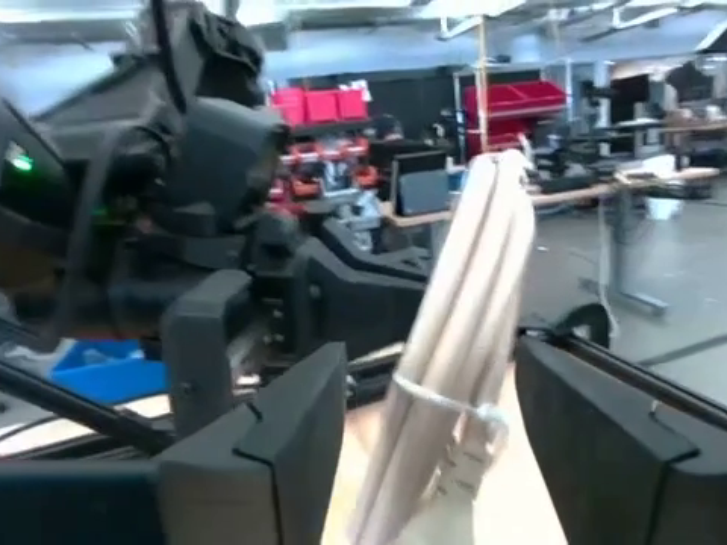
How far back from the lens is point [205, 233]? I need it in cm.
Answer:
about 21.0 cm
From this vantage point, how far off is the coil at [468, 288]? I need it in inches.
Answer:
about 4.4 in
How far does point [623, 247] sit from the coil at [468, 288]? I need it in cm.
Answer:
about 299.7 cm
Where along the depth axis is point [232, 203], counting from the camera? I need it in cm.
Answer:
about 21.2 cm
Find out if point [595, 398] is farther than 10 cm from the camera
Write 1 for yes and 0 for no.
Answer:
0
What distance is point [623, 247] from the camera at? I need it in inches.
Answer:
about 107.2 in
